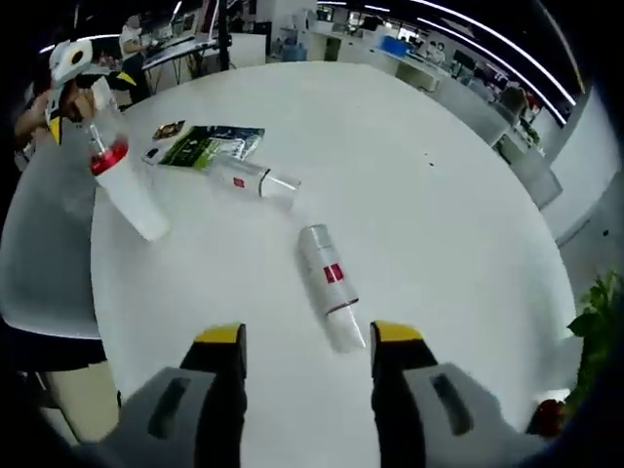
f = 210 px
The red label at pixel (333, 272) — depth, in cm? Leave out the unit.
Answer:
17.1
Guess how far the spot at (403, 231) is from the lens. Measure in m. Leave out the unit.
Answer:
0.241
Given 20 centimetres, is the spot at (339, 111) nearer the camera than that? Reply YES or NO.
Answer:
NO
